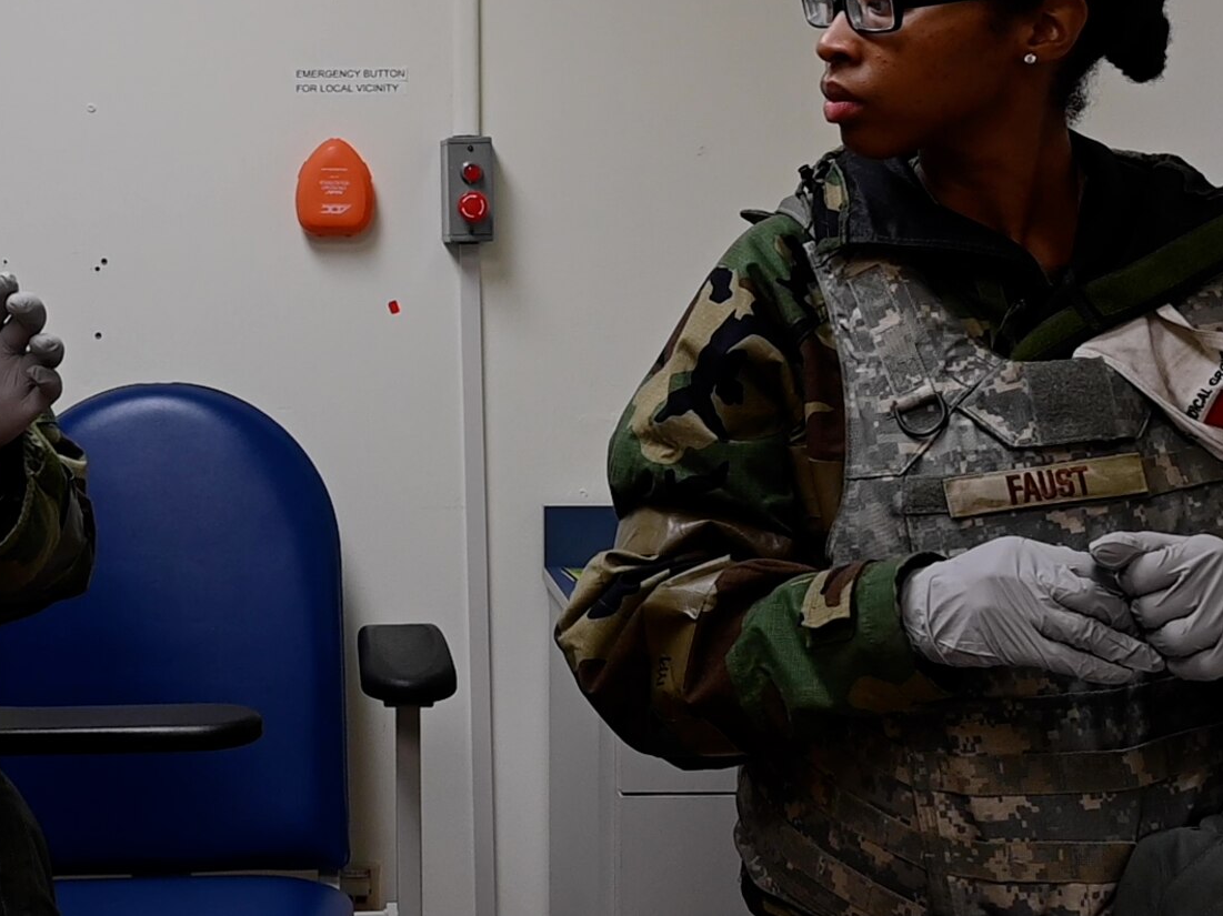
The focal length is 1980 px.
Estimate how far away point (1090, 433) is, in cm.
137.2
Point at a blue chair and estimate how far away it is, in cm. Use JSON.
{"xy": [206, 638], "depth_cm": 200.8}
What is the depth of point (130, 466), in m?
2.056
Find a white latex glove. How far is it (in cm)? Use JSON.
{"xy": [1023, 614], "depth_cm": 127.1}
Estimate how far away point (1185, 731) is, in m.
1.356
